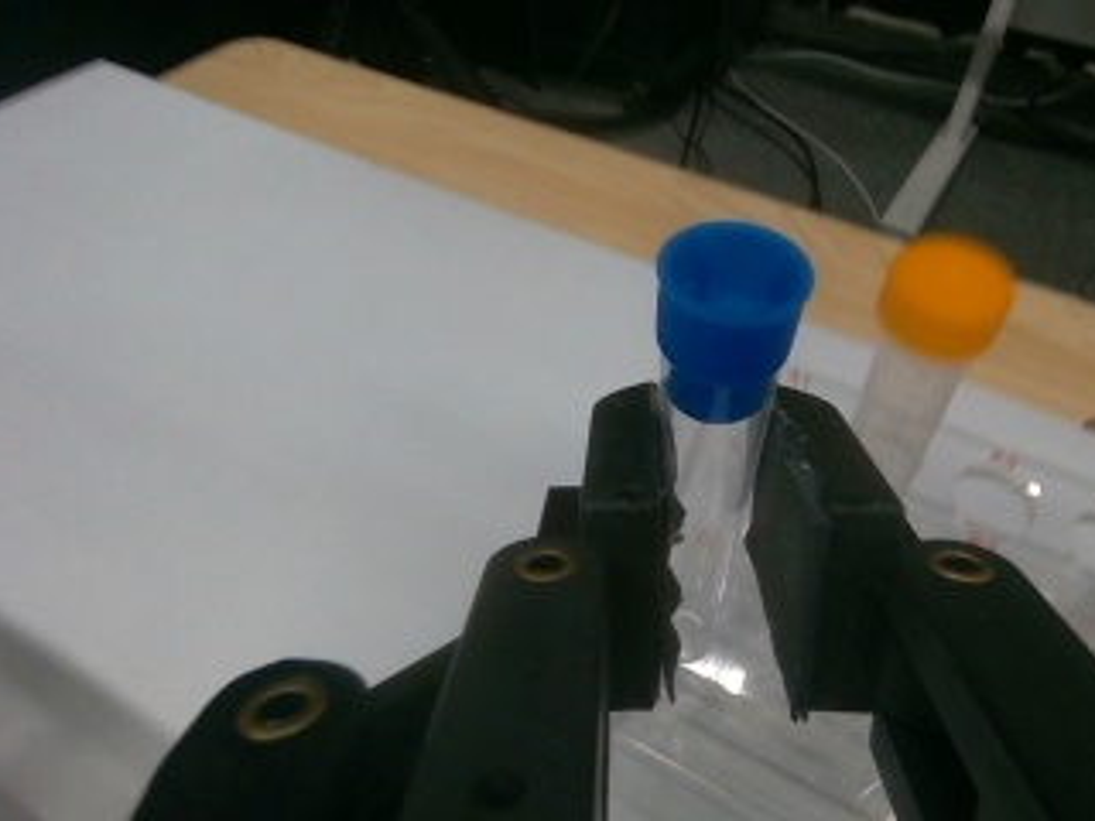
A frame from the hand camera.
Query: I'm curious how long the blue cap is. Round it. Spell it out.
Result: two centimetres
